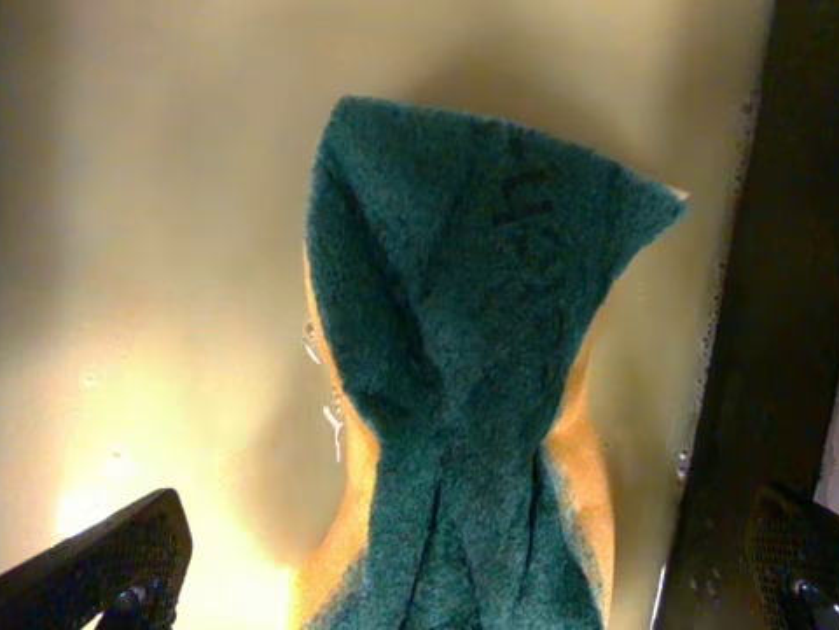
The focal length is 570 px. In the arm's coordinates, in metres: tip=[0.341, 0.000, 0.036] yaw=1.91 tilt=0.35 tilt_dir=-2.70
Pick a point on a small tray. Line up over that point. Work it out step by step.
Small tray: pixel (140, 263)
Where the gripper would land: (466, 509)
Error right in the image ≈ -0.079 m
Error up in the image ≈ 0.041 m
Image right, in the arm's axes = (cos(yaw), sin(yaw)) = (cos(1.91), sin(1.91)) = (-0.333, 0.943)
Image up, in the arm's axes = (-sin(yaw), cos(yaw)) = (-0.943, -0.333)
Move = error right × image right + error up × image up = -0.079 × (-0.333, 0.943) + 0.041 × (-0.943, -0.333) = (-0.012, -0.088) m
Goal = tip + move = (0.341, 0.000) + (-0.012, -0.088) = (0.329, -0.088) m
Length of the move = √((-0.012)² + (-0.088)²) = 0.089 m
Already lined up (within 0.02 m)? 0.089 ≥ 0.02, so no
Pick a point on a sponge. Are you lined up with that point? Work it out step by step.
Sponge: pixel (471, 315)
Where the gripper would land: (466, 509)
Error right in the image ≈ 0.000 m
Error up in the image ≈ 0.034 m
Image right, in the arm's axes = (cos(yaw), sin(yaw)) = (cos(1.91), sin(1.91)) = (-0.333, 0.943)
Image up, in the arm's axes = (-sin(yaw), cos(yaw)) = (-0.943, -0.333)
Move = error right × image right + error up × image up = 0.000 × (-0.333, 0.943) + 0.034 × (-0.943, -0.333) = (-0.032, -0.011) m
Goal = tip + move = (0.341, 0.000) + (-0.032, -0.011) = (0.309, -0.011) m
Length of the move = √((-0.032)² + (-0.011)²) = 0.034 m
Lined up (within 0.02 m)? 0.034 ≥ 0.02, so no
